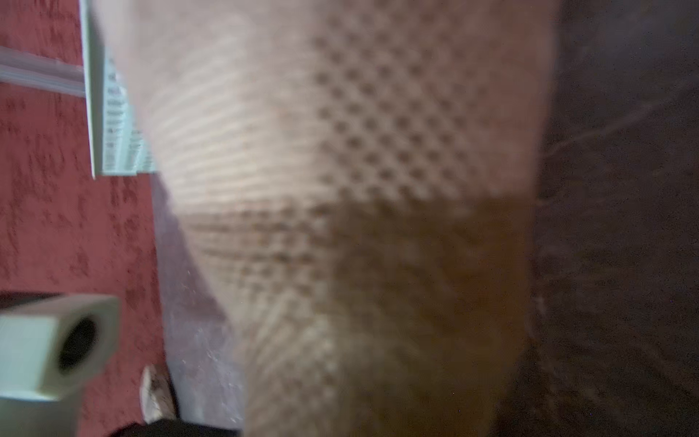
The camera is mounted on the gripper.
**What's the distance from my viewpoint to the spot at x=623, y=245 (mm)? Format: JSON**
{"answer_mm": 56}

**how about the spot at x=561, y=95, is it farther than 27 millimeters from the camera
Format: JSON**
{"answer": true}

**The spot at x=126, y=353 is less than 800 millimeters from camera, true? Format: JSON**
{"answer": true}

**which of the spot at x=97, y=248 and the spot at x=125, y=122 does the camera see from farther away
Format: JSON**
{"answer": "spot at x=97, y=248"}

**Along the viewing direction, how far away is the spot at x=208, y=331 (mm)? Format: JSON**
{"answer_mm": 291}

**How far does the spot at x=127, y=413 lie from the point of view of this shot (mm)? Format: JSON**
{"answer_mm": 485}

